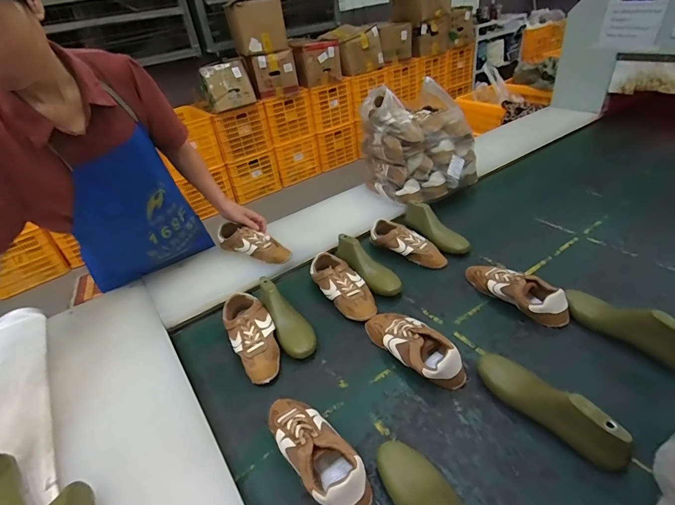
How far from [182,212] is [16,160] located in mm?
374

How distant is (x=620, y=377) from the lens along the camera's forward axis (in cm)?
71.8

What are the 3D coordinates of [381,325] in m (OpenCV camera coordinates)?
(0.099, 0.164, 0.859)

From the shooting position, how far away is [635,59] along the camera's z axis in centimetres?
168.8

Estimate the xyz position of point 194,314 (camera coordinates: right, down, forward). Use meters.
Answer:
(-0.359, 0.157, 0.957)

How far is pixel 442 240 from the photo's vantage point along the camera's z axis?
3.609 feet

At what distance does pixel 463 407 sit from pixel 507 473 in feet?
0.42

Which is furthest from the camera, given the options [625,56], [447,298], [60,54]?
[625,56]

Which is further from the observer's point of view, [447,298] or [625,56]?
[625,56]

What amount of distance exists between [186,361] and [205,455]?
0.28 metres

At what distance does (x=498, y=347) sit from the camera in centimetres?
80.7

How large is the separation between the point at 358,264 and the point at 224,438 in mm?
516

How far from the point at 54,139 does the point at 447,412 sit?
3.029ft

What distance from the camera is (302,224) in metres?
1.47

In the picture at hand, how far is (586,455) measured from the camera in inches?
23.56

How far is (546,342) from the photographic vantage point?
30.92 inches

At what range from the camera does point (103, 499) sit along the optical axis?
596 millimetres

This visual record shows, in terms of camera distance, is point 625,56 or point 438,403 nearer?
point 438,403

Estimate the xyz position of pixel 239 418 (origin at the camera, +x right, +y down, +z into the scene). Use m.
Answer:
(-0.189, 0.322, 0.737)

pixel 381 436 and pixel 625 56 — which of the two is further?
pixel 625 56

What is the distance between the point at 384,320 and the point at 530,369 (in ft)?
1.01

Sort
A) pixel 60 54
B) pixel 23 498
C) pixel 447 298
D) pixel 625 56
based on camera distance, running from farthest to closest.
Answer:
pixel 625 56 → pixel 447 298 → pixel 60 54 → pixel 23 498

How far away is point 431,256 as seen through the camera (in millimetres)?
1033
